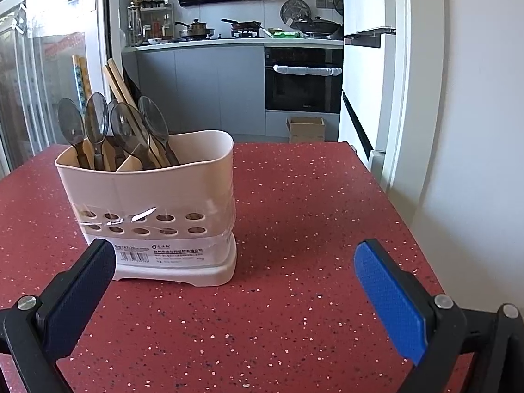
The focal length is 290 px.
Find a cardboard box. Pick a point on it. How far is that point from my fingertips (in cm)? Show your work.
Where the fingertips would meet: pixel (236, 239), depth ≈ 12.9 cm
Cardboard box: pixel (304, 129), depth ≈ 181.8 cm
Forward = object depth - fingertip depth = 181.8 - 12.9 = 168.9 cm
Right of the fingertips ≈ 46.1 cm
Down from the fingertips ≈ -23.9 cm
Distance = sqrt(forward^2 + right^2 + down^2) = sqrt(168.9^2 + 46.1^2 + (-23.9)^2) = 176.7 cm
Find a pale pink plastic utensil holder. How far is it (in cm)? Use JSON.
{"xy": [168, 221], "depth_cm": 22.8}
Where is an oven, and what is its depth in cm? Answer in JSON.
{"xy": [301, 77], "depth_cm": 185.4}
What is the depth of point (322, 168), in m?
0.487
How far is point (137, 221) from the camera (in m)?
0.228
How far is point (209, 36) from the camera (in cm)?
216.7
